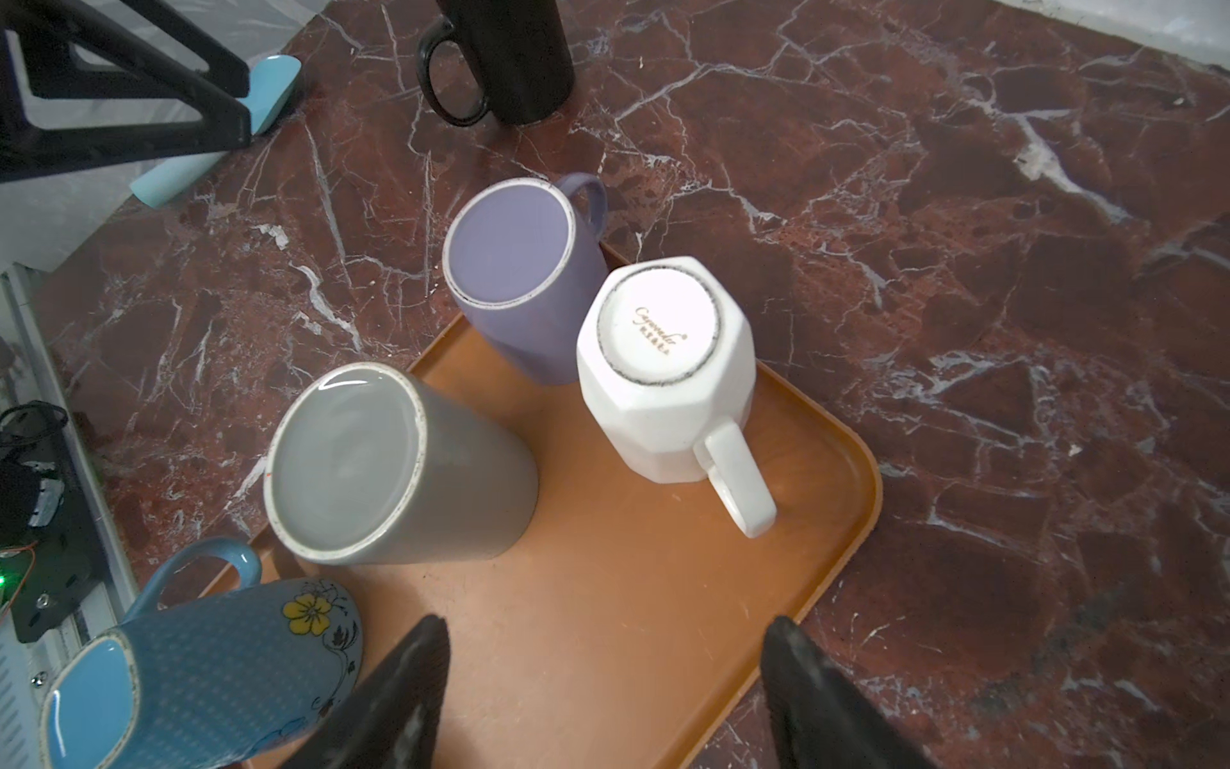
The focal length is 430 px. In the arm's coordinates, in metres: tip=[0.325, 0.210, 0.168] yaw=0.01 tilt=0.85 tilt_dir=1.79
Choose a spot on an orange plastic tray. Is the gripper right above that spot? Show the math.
Orange plastic tray: pixel (608, 626)
Going straight down, the gripper lands at: (659, 589)
Gap right in the picture ≈ -0.028 m
Gap up in the picture ≈ -0.019 m
Picture right, in the arm's axes = (cos(yaw), sin(yaw)) = (cos(0.01), sin(0.01)) = (1.000, 0.010)
Picture up, in the arm's axes = (-sin(yaw), cos(yaw)) = (-0.010, 1.000)
Move = gap right × picture right + gap up × picture up = -0.028 × (1.000, 0.010) + (-0.019) × (-0.010, 1.000) = (-0.028, -0.019) m
New position = tip + move = (0.325, 0.210) + (-0.028, -0.019) = (0.297, 0.191) m
Distance to move = √((-0.028)² + (-0.019)²) = 0.034 m
Lined up (within 0.02 m)? 0.034 ≥ 0.02, so no
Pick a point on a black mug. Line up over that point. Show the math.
Black mug: pixel (510, 41)
Going straight down, the gripper lands at: (659, 589)
Gap right in the picture ≈ -0.082 m
Gap up in the picture ≈ 0.340 m
Picture right, in the arm's axes = (cos(yaw), sin(yaw)) = (cos(0.01), sin(0.01)) = (1.000, 0.010)
Picture up, in the arm's axes = (-sin(yaw), cos(yaw)) = (-0.010, 1.000)
Move = gap right × picture right + gap up × picture up = -0.082 × (1.000, 0.010) + 0.340 × (-0.010, 1.000) = (-0.085, 0.339) m
New position = tip + move = (0.325, 0.210) + (-0.085, 0.339) = (0.240, 0.549) m
Distance to move = √((-0.085)² + 0.339²) = 0.349 m
Lined up already (within 0.02 m)? 0.349 ≥ 0.02, so no
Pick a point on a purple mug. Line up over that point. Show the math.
Purple mug: pixel (523, 254)
Going straight down, the gripper lands at: (659, 589)
Gap right in the picture ≈ -0.053 m
Gap up in the picture ≈ 0.149 m
Picture right, in the arm's axes = (cos(yaw), sin(yaw)) = (cos(0.01), sin(0.01)) = (1.000, 0.010)
Picture up, in the arm's axes = (-sin(yaw), cos(yaw)) = (-0.010, 1.000)
Move = gap right × picture right + gap up × picture up = -0.053 × (1.000, 0.010) + 0.149 × (-0.010, 1.000) = (-0.054, 0.148) m
New position = tip + move = (0.325, 0.210) + (-0.054, 0.148) = (0.271, 0.358) m
Distance to move = √((-0.054)² + 0.148²) = 0.158 m
Lined up already (within 0.02 m)? 0.158 ≥ 0.02, so no
